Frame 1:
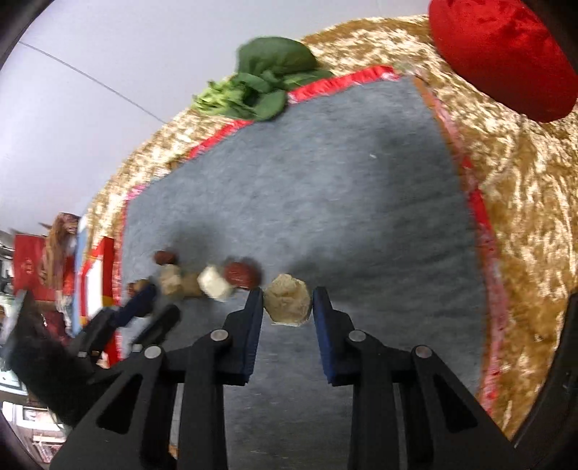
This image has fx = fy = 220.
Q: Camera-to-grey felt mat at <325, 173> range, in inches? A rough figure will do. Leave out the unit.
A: 6
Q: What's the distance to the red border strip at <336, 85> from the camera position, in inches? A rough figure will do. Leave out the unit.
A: 6
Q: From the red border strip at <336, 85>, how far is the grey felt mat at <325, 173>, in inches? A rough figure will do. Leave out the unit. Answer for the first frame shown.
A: 3
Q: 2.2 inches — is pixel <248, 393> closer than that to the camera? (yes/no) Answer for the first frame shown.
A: No
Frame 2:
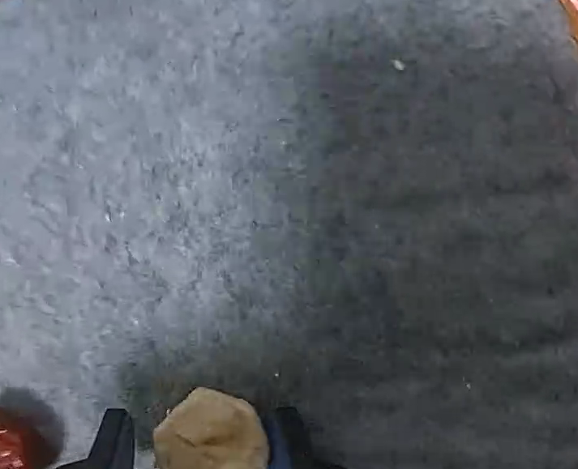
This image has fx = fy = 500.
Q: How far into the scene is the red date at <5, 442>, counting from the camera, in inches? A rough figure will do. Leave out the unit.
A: 4
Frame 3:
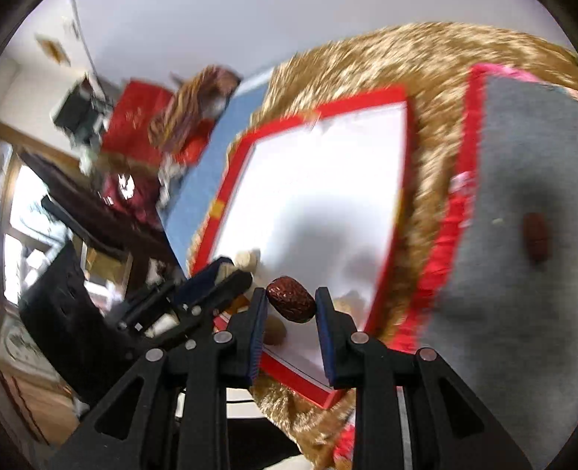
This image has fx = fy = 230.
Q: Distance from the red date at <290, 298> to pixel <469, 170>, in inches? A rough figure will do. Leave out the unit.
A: 6
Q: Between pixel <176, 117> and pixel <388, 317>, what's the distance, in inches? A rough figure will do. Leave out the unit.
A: 25
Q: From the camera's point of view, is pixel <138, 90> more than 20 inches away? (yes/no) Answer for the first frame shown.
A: No
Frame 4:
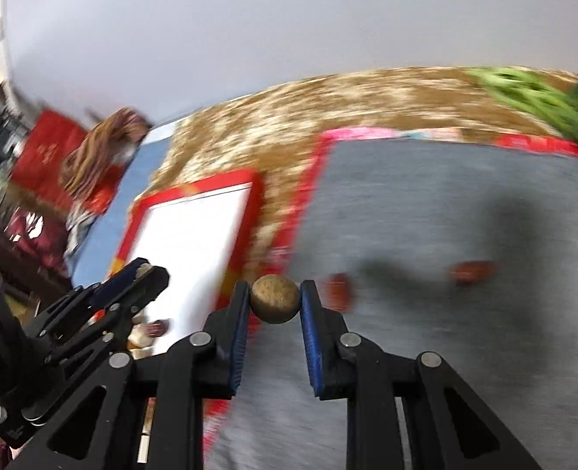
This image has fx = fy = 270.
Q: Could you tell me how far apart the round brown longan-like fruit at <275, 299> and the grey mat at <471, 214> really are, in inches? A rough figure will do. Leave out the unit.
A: 6
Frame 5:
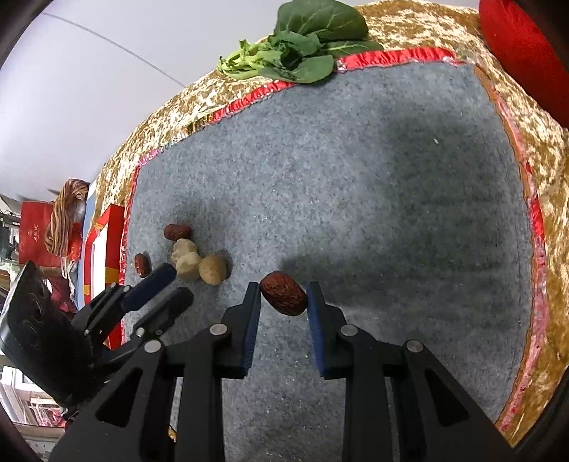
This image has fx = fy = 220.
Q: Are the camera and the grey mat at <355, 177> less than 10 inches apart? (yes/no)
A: Yes
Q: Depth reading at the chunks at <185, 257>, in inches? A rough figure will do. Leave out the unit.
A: 7
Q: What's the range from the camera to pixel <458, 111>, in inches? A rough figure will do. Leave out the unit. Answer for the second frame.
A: 5
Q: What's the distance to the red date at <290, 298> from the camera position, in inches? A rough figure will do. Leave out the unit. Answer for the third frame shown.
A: 4
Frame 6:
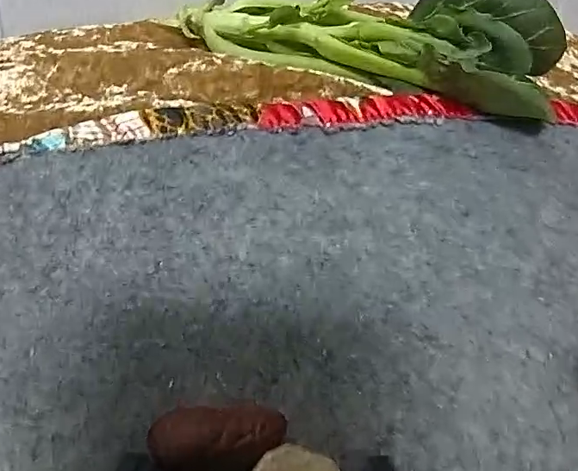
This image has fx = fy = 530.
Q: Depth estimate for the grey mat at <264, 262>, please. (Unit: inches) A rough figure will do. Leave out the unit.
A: 6
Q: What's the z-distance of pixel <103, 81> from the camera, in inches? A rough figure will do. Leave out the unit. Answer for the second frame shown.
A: 5
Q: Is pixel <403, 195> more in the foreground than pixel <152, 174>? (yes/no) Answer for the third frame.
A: Yes
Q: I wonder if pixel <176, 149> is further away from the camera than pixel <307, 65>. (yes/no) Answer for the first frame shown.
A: Yes
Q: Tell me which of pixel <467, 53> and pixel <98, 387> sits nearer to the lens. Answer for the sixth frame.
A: pixel <98, 387>
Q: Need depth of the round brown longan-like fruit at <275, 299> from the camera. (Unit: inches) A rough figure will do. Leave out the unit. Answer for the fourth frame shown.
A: 4
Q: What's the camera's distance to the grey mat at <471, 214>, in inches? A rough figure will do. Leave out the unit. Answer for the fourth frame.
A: 6
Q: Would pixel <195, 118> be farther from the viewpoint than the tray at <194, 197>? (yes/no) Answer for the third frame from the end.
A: Yes
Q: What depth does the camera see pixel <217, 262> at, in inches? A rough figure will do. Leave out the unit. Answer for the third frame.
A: 7
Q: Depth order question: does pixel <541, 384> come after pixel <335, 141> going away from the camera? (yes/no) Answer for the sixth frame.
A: No
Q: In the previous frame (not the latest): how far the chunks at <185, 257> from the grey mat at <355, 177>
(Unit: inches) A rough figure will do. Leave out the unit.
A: 6
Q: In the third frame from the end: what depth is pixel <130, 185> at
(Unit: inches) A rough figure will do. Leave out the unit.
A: 22
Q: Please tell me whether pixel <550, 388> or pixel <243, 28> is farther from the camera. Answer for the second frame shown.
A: pixel <243, 28>
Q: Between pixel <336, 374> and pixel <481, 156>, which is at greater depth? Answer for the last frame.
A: pixel <481, 156>
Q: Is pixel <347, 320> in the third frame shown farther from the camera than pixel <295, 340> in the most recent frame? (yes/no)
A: No
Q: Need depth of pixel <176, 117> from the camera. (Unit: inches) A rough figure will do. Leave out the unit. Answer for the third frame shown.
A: 20
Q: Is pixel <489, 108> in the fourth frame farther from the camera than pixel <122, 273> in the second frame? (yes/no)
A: Yes
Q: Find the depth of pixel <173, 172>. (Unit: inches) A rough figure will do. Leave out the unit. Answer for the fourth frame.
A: 17
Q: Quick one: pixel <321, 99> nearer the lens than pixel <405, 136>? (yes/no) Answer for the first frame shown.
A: No
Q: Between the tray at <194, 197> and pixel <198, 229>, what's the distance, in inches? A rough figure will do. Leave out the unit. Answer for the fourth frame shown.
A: 2
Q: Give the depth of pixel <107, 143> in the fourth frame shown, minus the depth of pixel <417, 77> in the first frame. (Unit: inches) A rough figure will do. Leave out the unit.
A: 18
